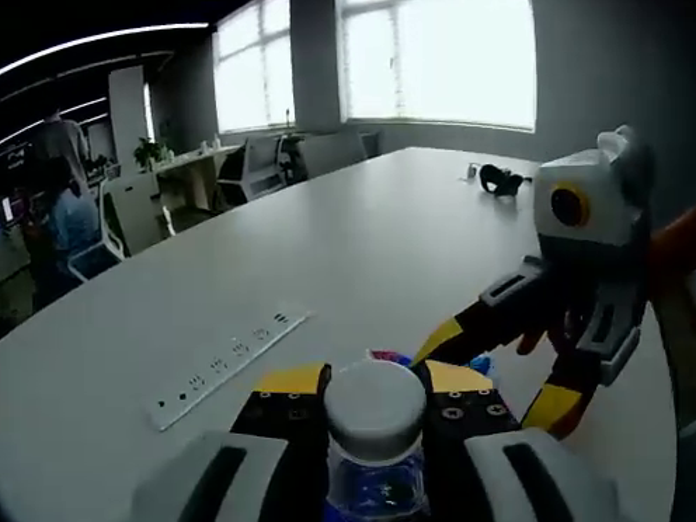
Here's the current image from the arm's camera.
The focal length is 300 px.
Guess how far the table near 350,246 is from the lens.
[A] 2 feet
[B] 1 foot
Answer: A
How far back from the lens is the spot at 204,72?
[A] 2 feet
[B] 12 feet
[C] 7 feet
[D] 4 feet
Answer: B
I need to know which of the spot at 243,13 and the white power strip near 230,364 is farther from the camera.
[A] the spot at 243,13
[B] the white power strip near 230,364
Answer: A
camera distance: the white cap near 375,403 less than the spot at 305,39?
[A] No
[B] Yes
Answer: B
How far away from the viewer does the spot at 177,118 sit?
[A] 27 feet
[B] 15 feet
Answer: B
